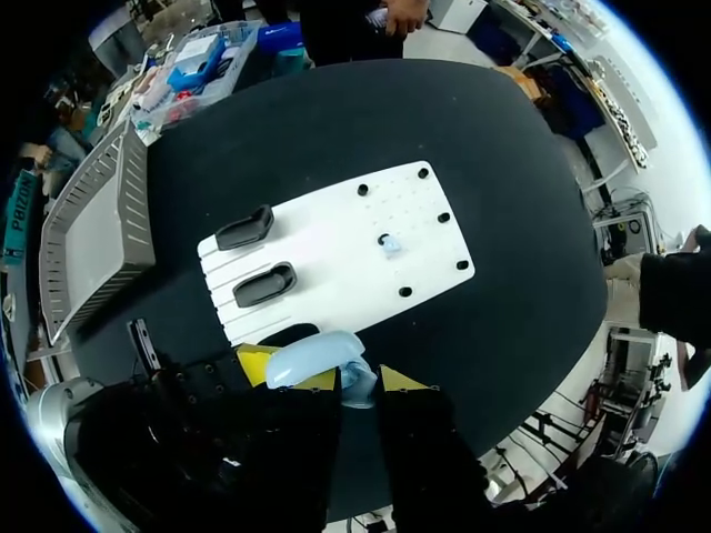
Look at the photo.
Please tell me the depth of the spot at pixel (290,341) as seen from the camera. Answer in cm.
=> 20
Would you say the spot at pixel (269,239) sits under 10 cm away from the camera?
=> nope
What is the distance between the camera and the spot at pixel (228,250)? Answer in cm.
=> 21
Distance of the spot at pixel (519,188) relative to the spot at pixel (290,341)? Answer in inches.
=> 16
